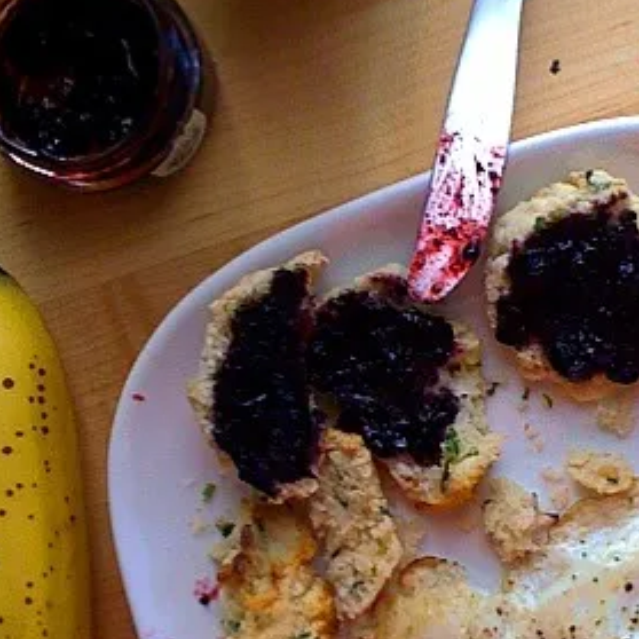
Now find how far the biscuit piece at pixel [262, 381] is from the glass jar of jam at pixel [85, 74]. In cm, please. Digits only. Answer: 8.0
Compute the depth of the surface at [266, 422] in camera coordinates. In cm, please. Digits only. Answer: 46.2
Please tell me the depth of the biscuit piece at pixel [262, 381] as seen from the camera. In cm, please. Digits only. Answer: 46.3
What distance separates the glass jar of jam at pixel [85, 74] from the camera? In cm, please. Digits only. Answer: 46.5
